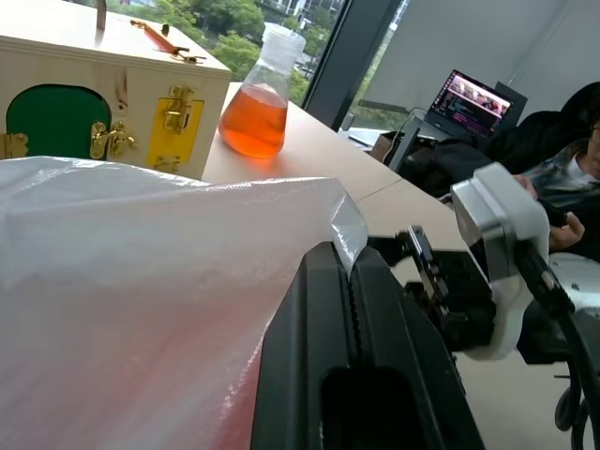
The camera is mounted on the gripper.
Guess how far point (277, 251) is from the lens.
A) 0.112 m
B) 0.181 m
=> A) 0.112 m
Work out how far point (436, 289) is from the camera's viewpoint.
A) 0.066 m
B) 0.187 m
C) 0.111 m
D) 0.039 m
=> B) 0.187 m
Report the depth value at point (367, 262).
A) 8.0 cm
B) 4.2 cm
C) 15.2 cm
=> A) 8.0 cm
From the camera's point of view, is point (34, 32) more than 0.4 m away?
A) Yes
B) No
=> B) No
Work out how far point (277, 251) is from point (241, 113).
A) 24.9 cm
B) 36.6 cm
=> B) 36.6 cm
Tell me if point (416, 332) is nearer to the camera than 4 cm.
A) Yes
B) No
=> B) No
